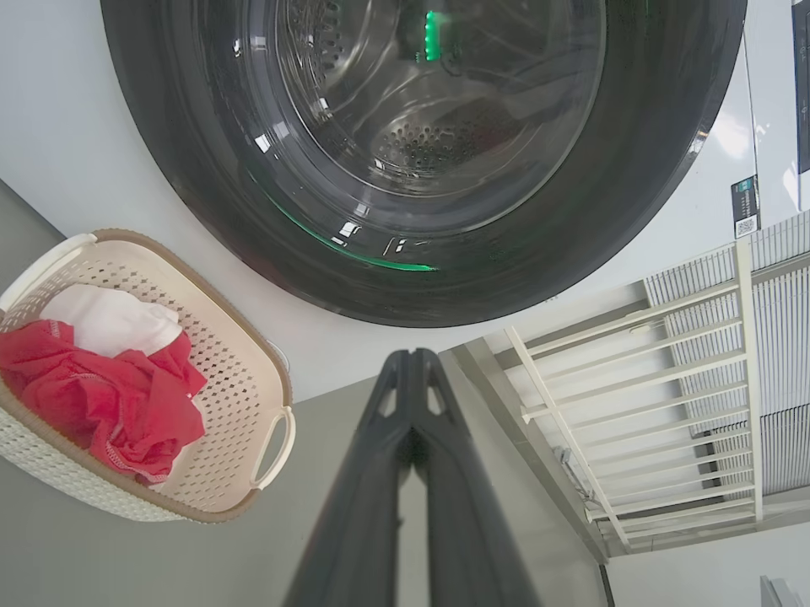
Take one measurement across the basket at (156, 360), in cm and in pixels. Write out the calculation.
Physical size ≈ 24.0 cm
Edges: (62, 490), (211, 286)
Size in pixels = sqrt((211 - 62)^2 + (490 - 286)^2) = 253 px
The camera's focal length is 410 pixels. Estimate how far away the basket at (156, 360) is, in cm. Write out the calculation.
Depth = focal length * physical size / size in pixels = 410 * 24.0 / 253 = 38.9 cm
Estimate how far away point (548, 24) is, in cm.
33.9
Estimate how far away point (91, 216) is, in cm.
45.5
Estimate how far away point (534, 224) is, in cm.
39.4
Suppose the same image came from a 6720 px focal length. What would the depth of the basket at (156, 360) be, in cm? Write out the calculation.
Depth = focal length * physical size / size in pixels = 6720 * 24.0 / 253 = 637.5 cm
